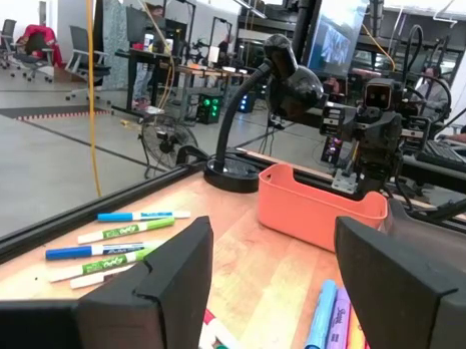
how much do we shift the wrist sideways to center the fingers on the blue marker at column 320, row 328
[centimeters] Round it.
7 centimeters to the right.
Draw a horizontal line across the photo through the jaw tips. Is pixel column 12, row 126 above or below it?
Above.
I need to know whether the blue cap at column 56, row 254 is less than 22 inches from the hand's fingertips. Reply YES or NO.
YES.
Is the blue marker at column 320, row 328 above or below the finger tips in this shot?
Below.
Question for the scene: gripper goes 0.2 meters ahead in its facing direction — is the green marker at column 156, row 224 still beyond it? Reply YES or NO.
YES.
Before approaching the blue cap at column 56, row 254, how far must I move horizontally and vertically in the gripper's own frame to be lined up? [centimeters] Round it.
22 centimeters to the left and 15 centimeters down.
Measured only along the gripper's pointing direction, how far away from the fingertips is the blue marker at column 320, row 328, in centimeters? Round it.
About 15 centimeters.
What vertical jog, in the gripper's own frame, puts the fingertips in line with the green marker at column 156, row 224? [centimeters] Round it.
17 centimeters down.
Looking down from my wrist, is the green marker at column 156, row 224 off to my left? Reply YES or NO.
YES.
